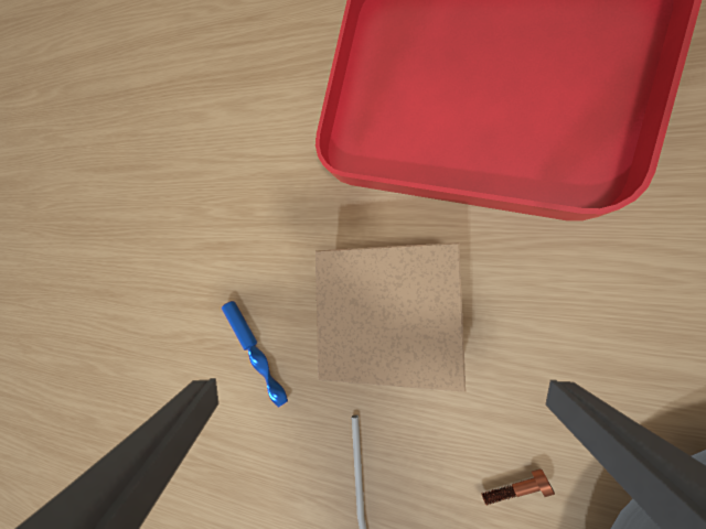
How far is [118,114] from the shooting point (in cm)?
25.7

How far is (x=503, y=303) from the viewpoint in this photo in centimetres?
16.4

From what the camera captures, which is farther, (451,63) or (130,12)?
(130,12)

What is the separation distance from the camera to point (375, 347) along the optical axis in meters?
0.15

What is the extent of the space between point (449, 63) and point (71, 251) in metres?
0.36

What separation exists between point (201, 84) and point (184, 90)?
0.056ft

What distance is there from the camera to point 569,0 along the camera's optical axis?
15.7cm

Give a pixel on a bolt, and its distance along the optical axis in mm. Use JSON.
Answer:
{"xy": [521, 488], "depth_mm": 151}

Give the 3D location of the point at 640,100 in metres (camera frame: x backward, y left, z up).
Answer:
(-0.147, -0.149, 0.085)

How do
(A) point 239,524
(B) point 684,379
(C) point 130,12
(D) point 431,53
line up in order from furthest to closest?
1. (C) point 130,12
2. (A) point 239,524
3. (D) point 431,53
4. (B) point 684,379

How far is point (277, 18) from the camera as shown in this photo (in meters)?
0.21

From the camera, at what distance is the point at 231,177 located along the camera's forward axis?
0.722 ft

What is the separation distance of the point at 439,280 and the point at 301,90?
169 millimetres

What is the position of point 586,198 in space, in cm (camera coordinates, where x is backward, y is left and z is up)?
(-15.2, -12.5, 3.5)

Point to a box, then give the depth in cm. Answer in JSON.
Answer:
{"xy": [391, 316], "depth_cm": 14.8}

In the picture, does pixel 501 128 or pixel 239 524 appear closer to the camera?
pixel 501 128

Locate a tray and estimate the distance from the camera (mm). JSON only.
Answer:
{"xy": [505, 100], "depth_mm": 165}

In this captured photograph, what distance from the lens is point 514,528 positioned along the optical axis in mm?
159

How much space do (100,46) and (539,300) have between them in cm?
42.4

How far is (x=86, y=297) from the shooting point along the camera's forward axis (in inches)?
10.24
